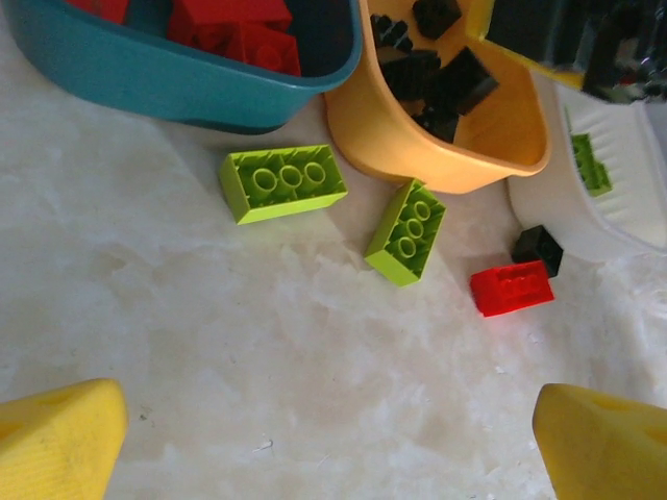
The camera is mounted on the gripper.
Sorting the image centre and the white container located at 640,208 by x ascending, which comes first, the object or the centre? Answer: The centre
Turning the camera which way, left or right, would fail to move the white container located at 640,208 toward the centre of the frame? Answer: Left
